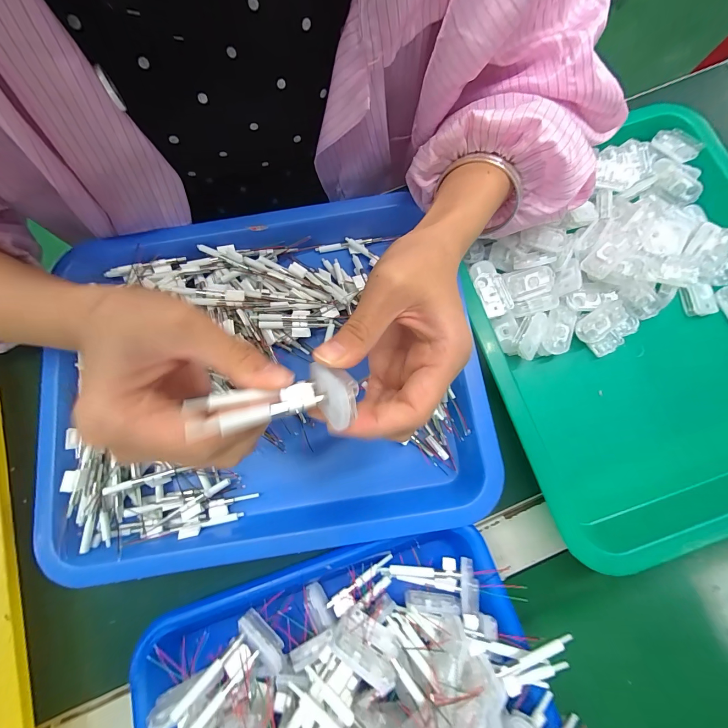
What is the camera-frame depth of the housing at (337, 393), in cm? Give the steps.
Opposite edges: (317, 362), (338, 433)
Real size across the view ≈ 3.4 cm
Size in the image = sqrt((338 - 317)^2 + (433 - 362)^2) = 74 px
Focal length ≈ 330 px
Depth = focal length * real size / size in the image = 330 * 3.4 / 74 = 15.2 cm
